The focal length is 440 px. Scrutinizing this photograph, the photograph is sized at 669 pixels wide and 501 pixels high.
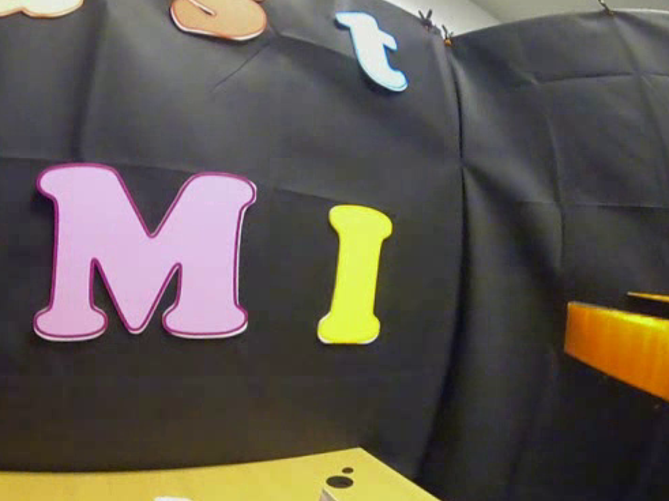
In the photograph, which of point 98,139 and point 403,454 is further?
point 403,454

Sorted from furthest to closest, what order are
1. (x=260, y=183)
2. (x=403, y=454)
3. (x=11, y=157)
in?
(x=403, y=454) → (x=260, y=183) → (x=11, y=157)

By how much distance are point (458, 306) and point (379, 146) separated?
17.12 inches

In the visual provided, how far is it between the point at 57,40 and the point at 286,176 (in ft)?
1.625

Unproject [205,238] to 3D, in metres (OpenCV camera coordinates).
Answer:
(-0.208, -0.024, 0.699)

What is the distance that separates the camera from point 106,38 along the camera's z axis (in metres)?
0.620

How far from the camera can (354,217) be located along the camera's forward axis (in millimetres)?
854

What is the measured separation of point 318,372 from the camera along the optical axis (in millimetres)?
817

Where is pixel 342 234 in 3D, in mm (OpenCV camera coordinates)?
(16, -34, 838)

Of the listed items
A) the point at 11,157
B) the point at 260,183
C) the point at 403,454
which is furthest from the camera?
the point at 403,454

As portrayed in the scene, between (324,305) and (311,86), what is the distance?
1.590ft

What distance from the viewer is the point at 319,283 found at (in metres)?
0.812

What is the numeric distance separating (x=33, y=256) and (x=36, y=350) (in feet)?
0.560

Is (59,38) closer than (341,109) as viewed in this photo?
Yes

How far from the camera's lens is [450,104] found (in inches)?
40.68

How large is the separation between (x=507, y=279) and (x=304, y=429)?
59.0 centimetres

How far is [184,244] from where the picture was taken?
68.1cm

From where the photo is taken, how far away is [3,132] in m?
0.521

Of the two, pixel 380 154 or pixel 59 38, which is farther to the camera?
pixel 380 154

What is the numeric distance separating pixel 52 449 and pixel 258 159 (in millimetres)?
685

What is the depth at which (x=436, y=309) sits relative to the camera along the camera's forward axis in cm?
96.6

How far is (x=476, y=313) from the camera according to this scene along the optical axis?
3.248 feet

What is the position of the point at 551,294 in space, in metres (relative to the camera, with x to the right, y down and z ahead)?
(0.499, 0.081, 0.904)
